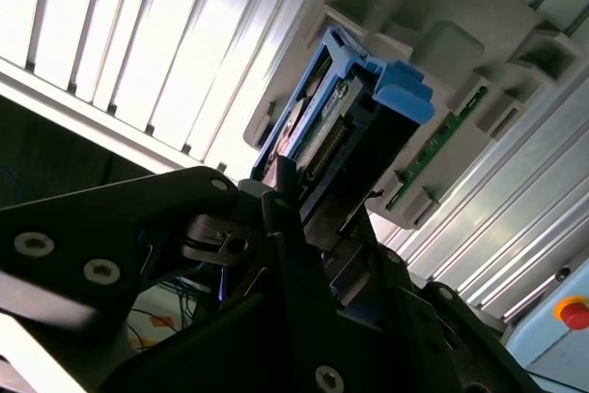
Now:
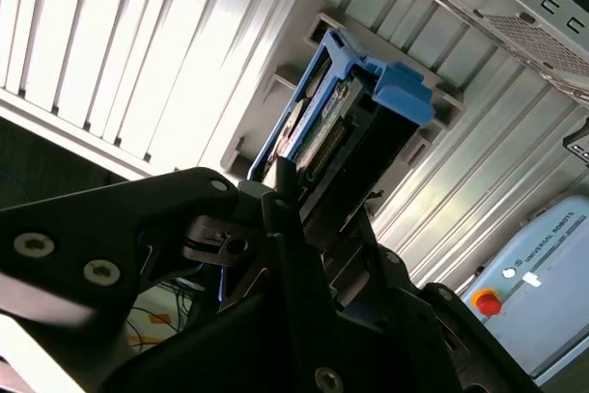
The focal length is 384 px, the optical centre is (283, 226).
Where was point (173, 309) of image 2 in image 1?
[176, 311]
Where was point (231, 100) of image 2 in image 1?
[258, 52]
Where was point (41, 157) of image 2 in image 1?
[34, 148]
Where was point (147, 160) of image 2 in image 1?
[149, 133]
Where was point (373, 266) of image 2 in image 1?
on the gripper
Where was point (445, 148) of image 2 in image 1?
[534, 116]
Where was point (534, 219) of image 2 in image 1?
out of view
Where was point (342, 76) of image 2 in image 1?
moved
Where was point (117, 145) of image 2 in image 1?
[110, 114]
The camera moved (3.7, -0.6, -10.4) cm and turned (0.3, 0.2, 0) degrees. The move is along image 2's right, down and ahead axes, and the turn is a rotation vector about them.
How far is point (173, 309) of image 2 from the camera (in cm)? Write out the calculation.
Same point in image 1: (176, 311)
Lens distortion: small
With the camera's turn undone = (176, 311) rotated by (-0.3, -0.2, 0) degrees = (174, 313)
Disparity in y = 313 - 309 = 4 px, too small to triangulate
Depth ≈ 154.2 cm
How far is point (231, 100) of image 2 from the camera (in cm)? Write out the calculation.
Same point in image 1: (258, 52)
Lens distortion: small
With the camera's turn undone = (258, 52) rotated by (-0.3, -0.2, 0) degrees = (257, 54)
Disparity in y = 54 - 100 = -46 px
Pixels from centre = 54 - 226 = -172 px
Depth = (focal length * move down - pixels from centre * move ahead) / disparity = (384 * (-0.6) - (-172) * (-10.4)) / (-46) = (-230.4 - 1788.8) / (-46) = -2019.2 / (-46) = 43.9 cm
